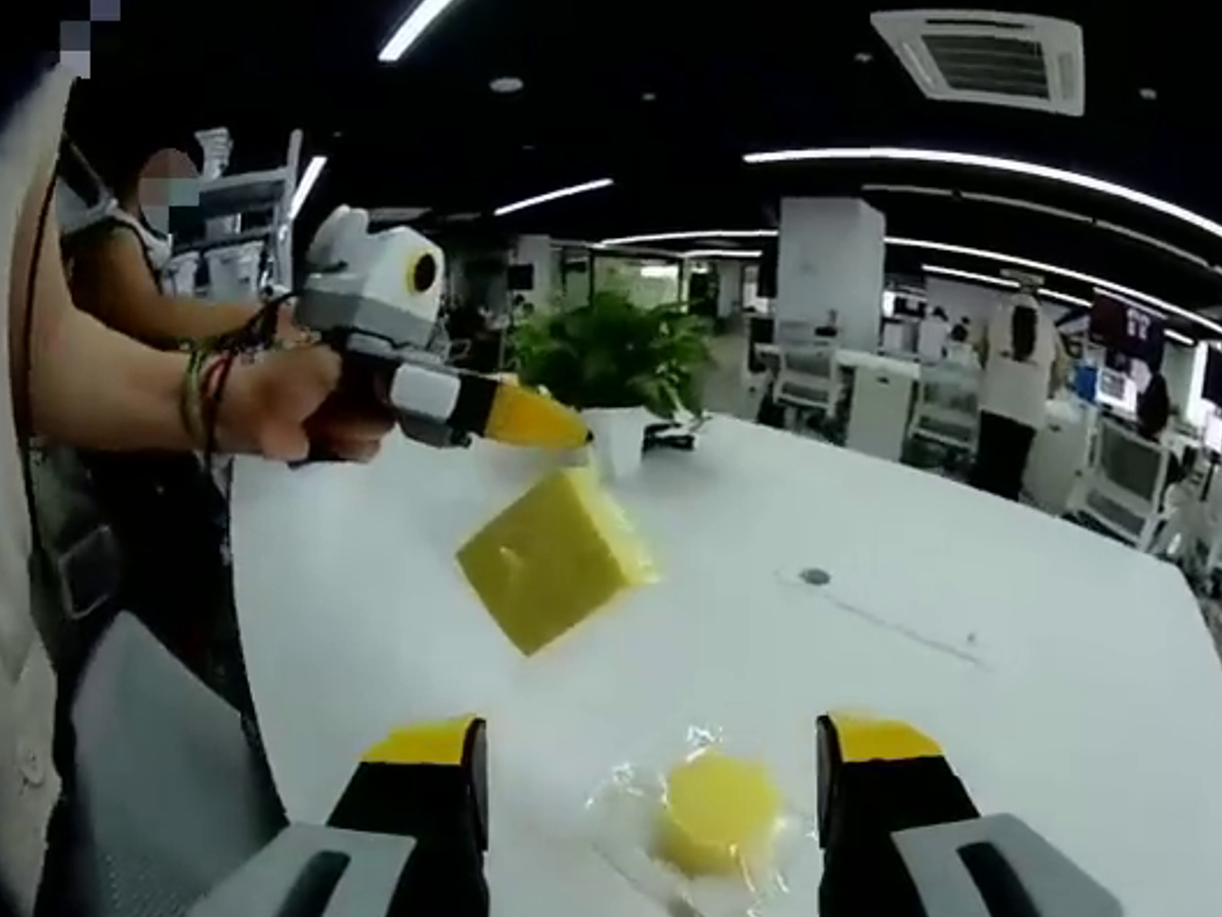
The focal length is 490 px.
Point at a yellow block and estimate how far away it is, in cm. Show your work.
Location: (558, 552)
Edge pixels: (519, 501), (587, 614)
Size in pixels = sqrt((587 - 519)^2 + (614 - 501)^2) = 132 px
Real size: about 6.7 cm
Depth = focal length * real size / size in pixels = 490 * 6.7 / 132 = 24.9 cm
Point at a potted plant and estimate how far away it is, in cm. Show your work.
Location: (614, 360)
Edge pixels: (573, 308), (675, 416)
Size in pixels = sqrt((675 - 573)^2 + (416 - 308)^2) = 149 px
Real size: about 24.7 cm
Depth = focal length * real size / size in pixels = 490 * 24.7 / 149 = 81.2 cm
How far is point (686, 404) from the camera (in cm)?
85.0
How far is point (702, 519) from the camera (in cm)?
72.9
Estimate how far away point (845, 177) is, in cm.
419.8
